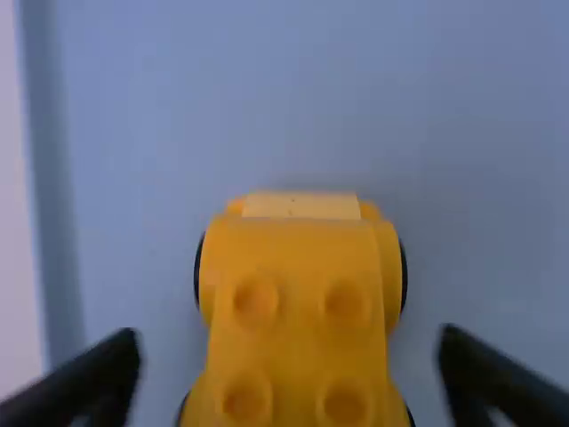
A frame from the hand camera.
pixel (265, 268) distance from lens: 8 cm
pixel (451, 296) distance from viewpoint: 12 cm
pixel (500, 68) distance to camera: 12 cm
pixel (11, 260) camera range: 14 cm
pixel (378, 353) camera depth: 8 cm
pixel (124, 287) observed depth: 13 cm
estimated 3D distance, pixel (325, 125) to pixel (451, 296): 8 cm
